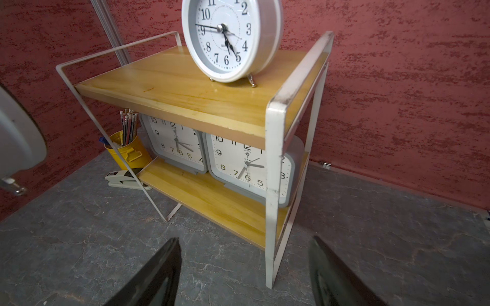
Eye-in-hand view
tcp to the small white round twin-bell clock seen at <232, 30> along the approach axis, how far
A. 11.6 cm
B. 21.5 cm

A. 11.6 cm

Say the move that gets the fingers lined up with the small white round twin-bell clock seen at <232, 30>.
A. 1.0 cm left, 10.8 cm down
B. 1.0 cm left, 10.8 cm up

B. 1.0 cm left, 10.8 cm up

